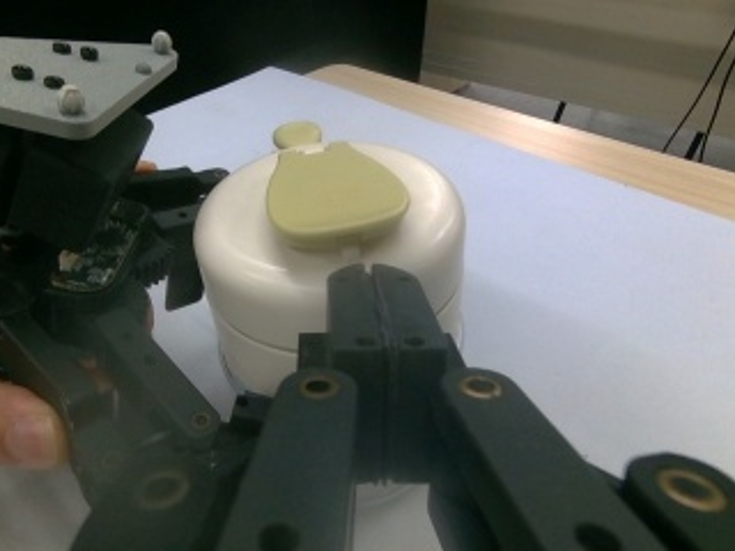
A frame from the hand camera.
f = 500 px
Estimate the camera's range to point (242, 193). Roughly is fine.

Approximately 143 millimeters.

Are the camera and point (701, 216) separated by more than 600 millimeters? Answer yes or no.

No

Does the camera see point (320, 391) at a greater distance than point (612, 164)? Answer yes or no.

No

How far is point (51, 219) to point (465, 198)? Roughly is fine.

Just about 270 millimeters.

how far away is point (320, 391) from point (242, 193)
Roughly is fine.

Looks like 88 millimeters.

